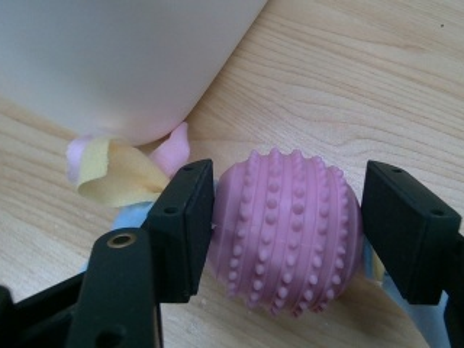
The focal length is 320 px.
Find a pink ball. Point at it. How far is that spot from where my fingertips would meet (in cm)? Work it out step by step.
Where the fingertips would meet: pixel (288, 198), depth ≈ 11.2 cm
Pink ball: pixel (286, 242), depth ≈ 9.1 cm
Ahead = object depth - fingertip depth = 9.1 - 11.2 = -2.1 cm
Right of the fingertips ≈ -0.2 cm
Down from the fingertips ≈ 1.1 cm
Total distance = √(ahead² + right² + down²) = √((-2.1)² + (-0.2)² + 1.1²) = 2.4 cm
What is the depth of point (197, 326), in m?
0.130
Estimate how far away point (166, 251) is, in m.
0.073
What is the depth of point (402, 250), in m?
0.080
